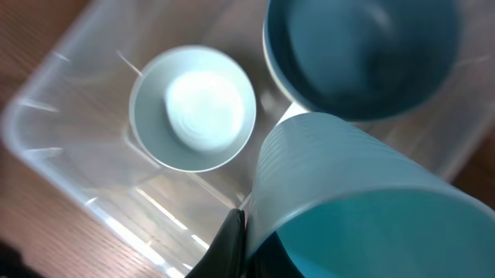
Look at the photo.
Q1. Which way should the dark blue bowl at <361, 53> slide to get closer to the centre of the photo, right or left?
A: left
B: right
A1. A

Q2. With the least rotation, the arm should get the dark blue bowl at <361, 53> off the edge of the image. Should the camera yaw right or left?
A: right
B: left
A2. B

